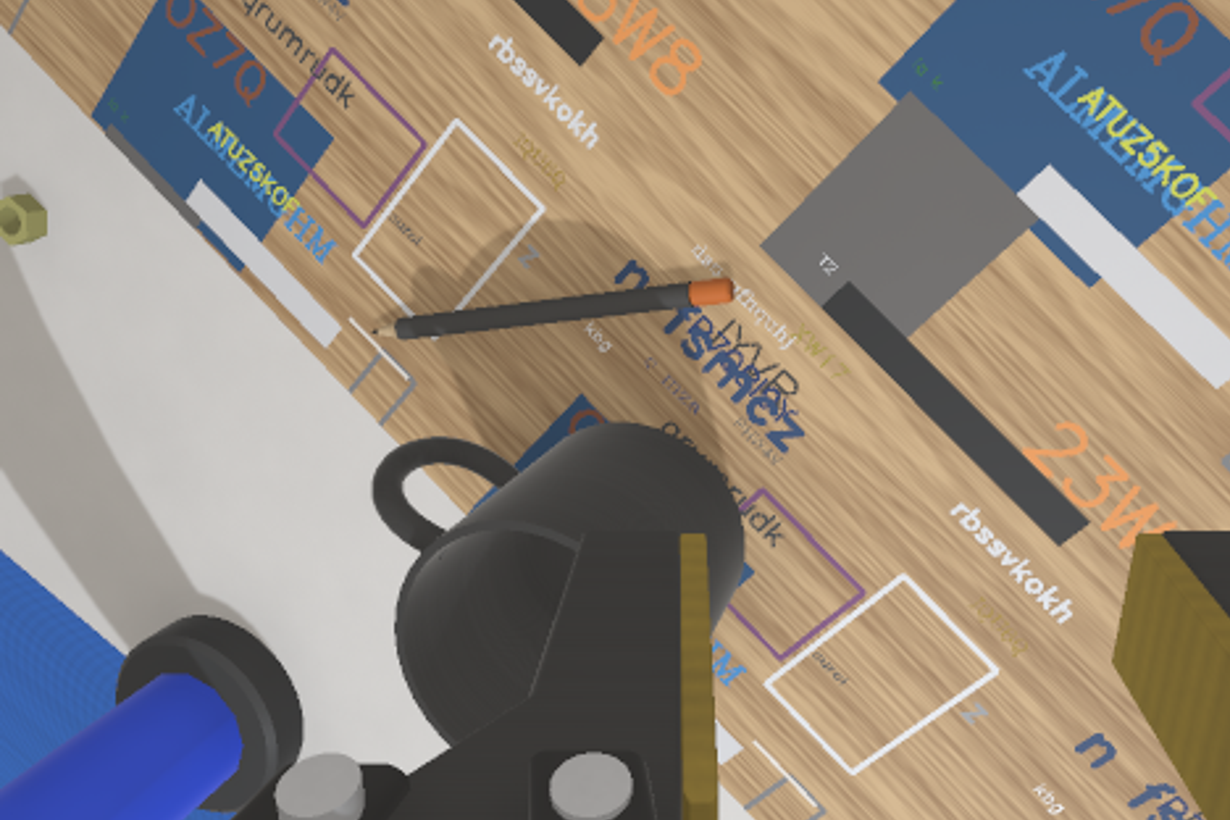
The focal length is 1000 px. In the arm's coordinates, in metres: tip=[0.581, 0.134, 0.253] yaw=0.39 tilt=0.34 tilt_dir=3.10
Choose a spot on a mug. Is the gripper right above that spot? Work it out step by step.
Mug: pixel (516, 579)
Where the gripper would land: (979, 229)
Error right in the image ≈ -0.159 m
Error up in the image ≈ -0.136 m
Image right, in the arm's axes = (cos(yaw), sin(yaw)) = (cos(0.39), sin(0.39)) = (0.925, 0.380)
Image up, in the arm's axes = (-sin(yaw), cos(yaw)) = (-0.380, 0.925)
Move = error right × image right + error up × image up = -0.159 × (0.925, 0.380) + (-0.136) × (-0.380, 0.925) = (-0.095, -0.186) m
Target = tip + move = (0.581, 0.134) + (-0.095, -0.186) = (0.486, -0.052) m
Distance to move = √((-0.095)² + (-0.186)²) = 0.209 m
Lined up (within 0.02 m)? 0.209 ≥ 0.02, so no
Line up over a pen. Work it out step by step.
Pen: pixel (563, 308)
Where the gripper would land: (979, 229)
Error right in the image ≈ -0.141 m
Error up in the image ≈ -0.033 m
Image right, in the arm's axes = (cos(yaw), sin(yaw)) = (cos(0.39), sin(0.39)) = (0.925, 0.380)
Image up, in the arm's axes = (-sin(yaw), cos(yaw)) = (-0.380, 0.925)
Move = error right × image right + error up × image up = -0.141 × (0.925, 0.380) + (-0.033) × (-0.380, 0.925) = (-0.118, -0.084) m
Target = tip + move = (0.581, 0.134) + (-0.118, -0.084) = (0.463, 0.050) m
Distance to move = √((-0.118)² + (-0.084)²) = 0.145 m
Lined up before the move (within 0.02 m)? 0.145 ≥ 0.02, so no
